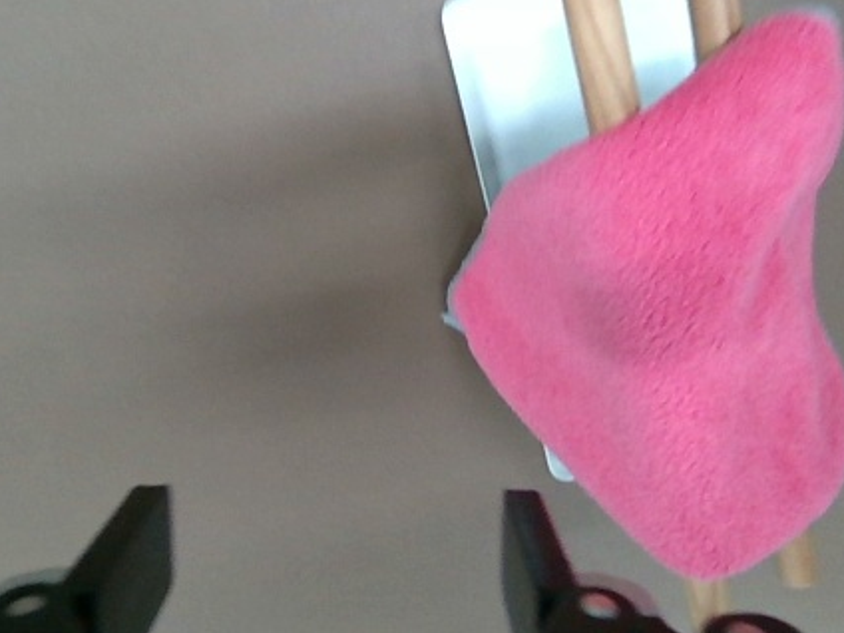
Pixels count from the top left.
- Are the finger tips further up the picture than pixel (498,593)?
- Yes.
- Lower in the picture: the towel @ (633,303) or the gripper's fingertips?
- The gripper's fingertips.
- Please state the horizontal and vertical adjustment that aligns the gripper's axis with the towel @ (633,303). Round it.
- Right by 8 centimeters / up by 4 centimeters.
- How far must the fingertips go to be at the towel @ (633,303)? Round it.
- 10 centimeters.
